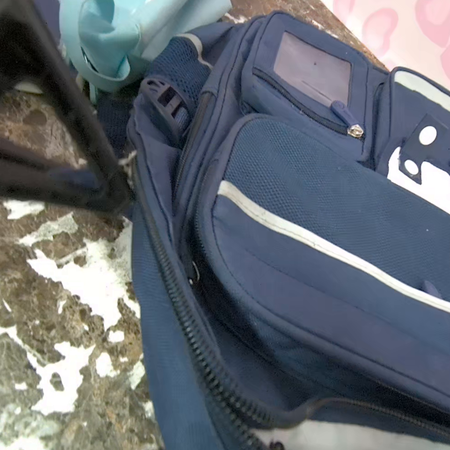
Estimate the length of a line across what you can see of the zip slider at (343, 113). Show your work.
Real size ≈ 3.6 cm
Opposite edges: (334, 100), (360, 138)
Apparent size = sqrt((360 - 334)^2 + (138 - 100)^2) = 46 px
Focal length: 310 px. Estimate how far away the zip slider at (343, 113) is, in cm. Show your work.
Distance = focal length * real size / apparent size = 310 * 3.6 / 46 = 24.3 cm
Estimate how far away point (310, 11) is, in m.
0.465
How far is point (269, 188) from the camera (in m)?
0.167
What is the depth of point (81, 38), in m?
0.219
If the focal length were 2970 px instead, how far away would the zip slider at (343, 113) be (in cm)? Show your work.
Distance = focal length * real size / apparent size = 2970 * 3.6 / 46 = 232.4 cm
